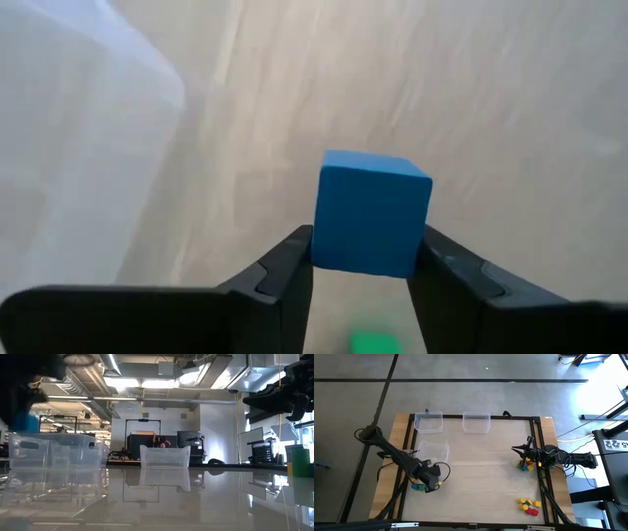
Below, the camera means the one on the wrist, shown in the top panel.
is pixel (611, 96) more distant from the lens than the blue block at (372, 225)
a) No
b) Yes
b)
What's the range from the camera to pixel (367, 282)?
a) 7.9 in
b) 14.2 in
a)
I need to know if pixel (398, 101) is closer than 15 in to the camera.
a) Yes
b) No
a)
